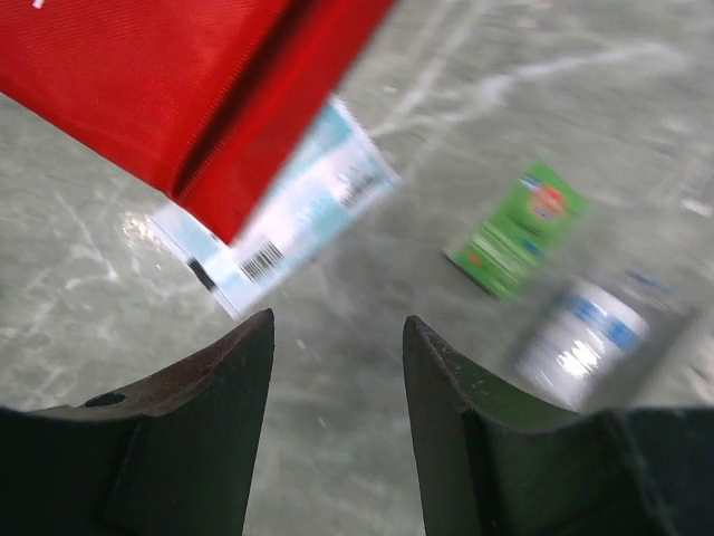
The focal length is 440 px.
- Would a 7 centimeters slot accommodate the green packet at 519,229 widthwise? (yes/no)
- Yes.
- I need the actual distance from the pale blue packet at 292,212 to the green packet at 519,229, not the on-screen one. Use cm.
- I get 10.3 centimeters.
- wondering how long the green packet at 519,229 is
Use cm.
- close to 5.8 centimeters
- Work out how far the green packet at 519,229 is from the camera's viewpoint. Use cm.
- Its depth is about 19.5 centimeters.
